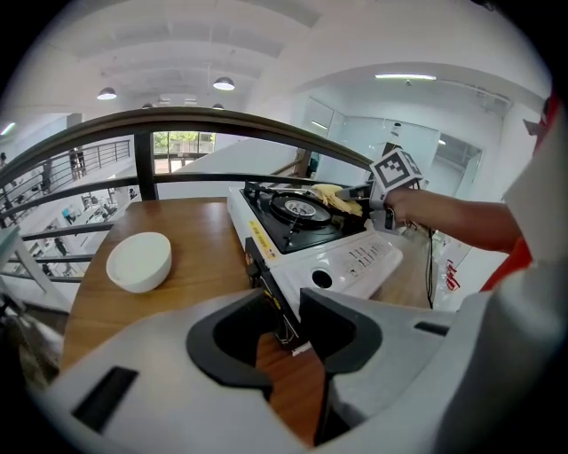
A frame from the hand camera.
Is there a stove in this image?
yes
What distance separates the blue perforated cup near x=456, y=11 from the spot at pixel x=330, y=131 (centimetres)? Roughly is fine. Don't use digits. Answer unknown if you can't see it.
unknown
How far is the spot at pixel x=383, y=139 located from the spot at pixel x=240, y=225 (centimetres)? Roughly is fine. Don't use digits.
three hundred ninety-seven centimetres
